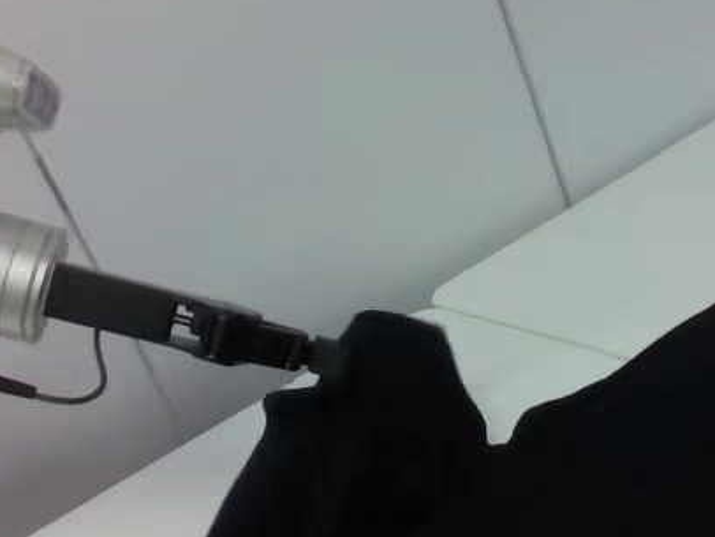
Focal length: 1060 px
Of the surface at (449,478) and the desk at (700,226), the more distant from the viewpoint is the desk at (700,226).
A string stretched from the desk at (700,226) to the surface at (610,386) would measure 23.5 cm.
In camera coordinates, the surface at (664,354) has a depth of 61.5 cm.
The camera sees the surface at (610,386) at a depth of 60.9 cm.
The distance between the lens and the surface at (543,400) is 64.2 cm.
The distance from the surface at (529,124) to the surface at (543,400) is 35.2 cm.
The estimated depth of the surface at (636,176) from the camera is 94.8 cm.
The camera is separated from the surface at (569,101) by 93.6 cm.
